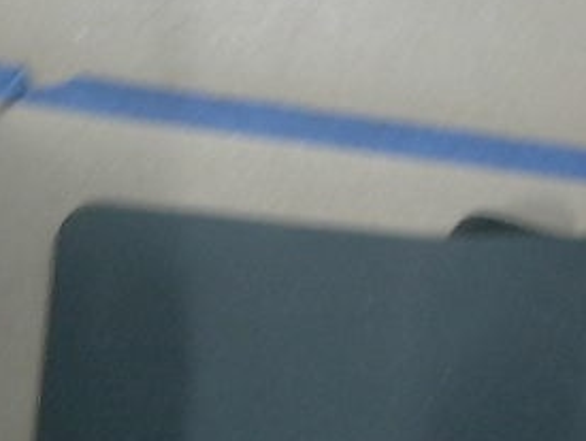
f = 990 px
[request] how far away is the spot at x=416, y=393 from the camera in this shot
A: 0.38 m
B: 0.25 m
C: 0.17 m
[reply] B: 0.25 m
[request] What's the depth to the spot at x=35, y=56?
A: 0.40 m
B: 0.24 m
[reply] B: 0.24 m
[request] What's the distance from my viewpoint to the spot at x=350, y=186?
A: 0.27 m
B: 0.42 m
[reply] A: 0.27 m
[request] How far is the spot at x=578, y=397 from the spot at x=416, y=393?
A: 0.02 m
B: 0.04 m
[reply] B: 0.04 m
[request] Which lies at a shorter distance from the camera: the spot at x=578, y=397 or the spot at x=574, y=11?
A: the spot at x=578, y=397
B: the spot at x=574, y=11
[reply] A: the spot at x=578, y=397
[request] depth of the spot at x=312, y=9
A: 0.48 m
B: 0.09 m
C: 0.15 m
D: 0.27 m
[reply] D: 0.27 m
